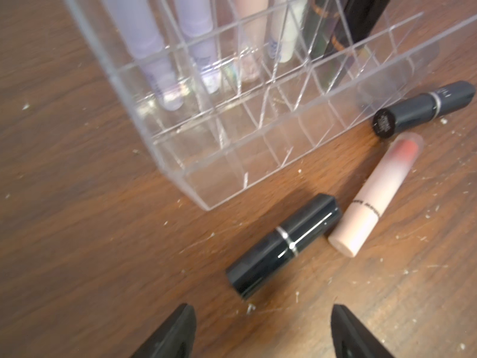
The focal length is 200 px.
[request] How distant is the black lipstick at [283, 244] from the gripper fingertips? I need it in millimetres. Number only.
[reply] 34
